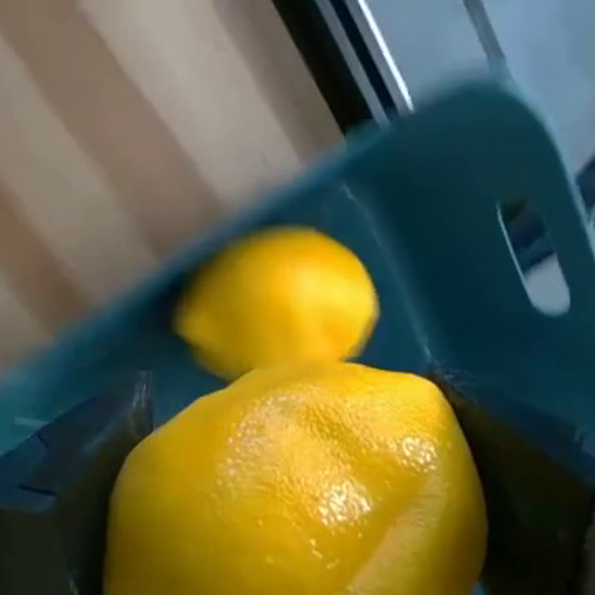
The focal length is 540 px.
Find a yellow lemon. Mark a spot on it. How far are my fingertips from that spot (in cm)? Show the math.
Where the fingertips would meet: at (302, 391), depth ≈ 10.9 cm
Yellow lemon: at (299, 490), depth ≈ 6.7 cm
Forward = object depth - fingertip depth = 6.7 - 10.9 = -4.2 cm
Right of the fingertips ≈ -0.4 cm
Down from the fingertips ≈ 0.5 cm
Distance = sqrt(forward^2 + right^2 + down^2) = sqrt((-4.2)^2 + (-0.4)^2 + 0.5^2) = 4.2 cm
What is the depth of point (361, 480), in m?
0.070
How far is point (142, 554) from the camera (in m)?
0.066
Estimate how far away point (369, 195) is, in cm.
21.0
